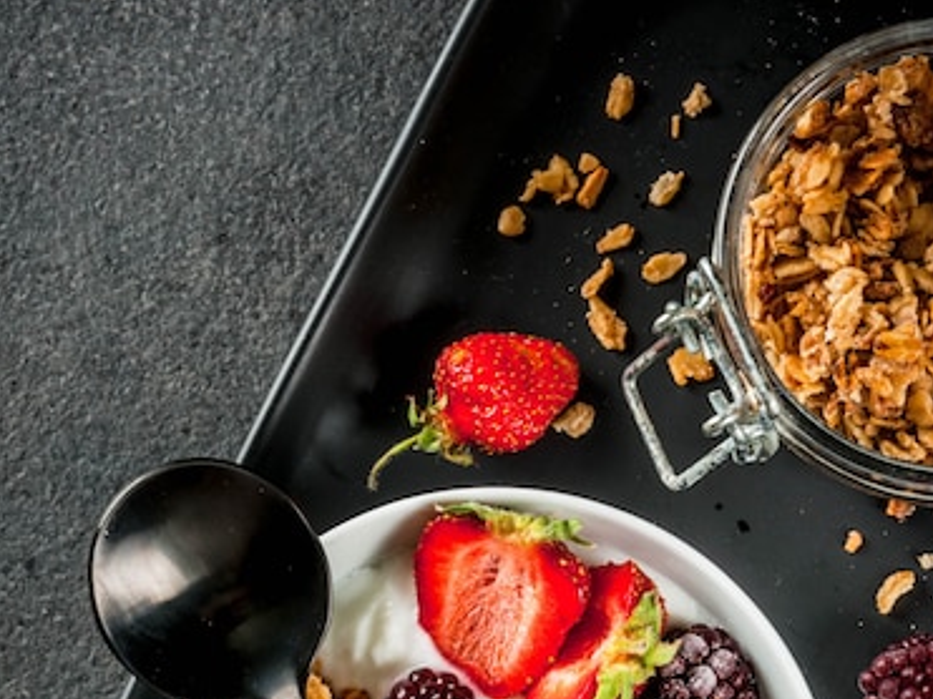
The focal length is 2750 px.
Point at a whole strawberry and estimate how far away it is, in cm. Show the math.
Location: (489, 398)
Opposite edges: (370, 471), (572, 353)
Span in pixels = sqrt((572 - 370)**2 + (471 - 353)**2) = 234 px
Physical span ~ 4.5 cm
Depth = focal length * physical span / span in pixels = 2750 * 4.5 / 234 = 52.9 cm
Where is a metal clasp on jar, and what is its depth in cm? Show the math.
Location: (728, 401)
Opposite edges: (692, 270), (715, 468)
Span in pixels = sqrt((715 - 692)**2 + (468 - 270)**2) = 199 px
Physical span ~ 3.7 cm
Depth = focal length * physical span / span in pixels = 2750 * 3.7 / 199 = 51.1 cm
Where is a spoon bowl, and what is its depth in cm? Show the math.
Location: (209, 584)
Opposite edges: (137, 481), (285, 685)
Span in pixels = sqrt((285 - 137)**2 + (685 - 481)**2) = 252 px
Physical span ~ 4.7 cm
Depth = focal length * physical span / span in pixels = 2750 * 4.7 / 252 = 51.3 cm
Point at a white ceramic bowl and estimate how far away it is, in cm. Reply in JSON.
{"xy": [403, 644], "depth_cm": 53.9}
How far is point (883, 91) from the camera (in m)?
0.518
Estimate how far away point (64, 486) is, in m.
0.594
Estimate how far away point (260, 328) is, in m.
0.591
